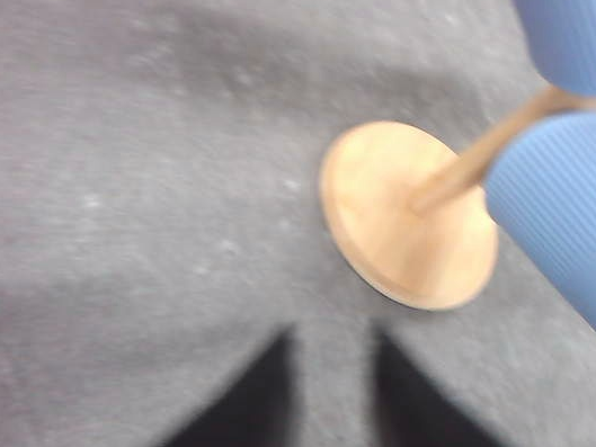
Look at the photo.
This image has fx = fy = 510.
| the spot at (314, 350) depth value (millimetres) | 303 |
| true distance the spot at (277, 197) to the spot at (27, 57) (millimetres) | 168 |
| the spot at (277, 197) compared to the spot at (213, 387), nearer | spot at (213, 387) |
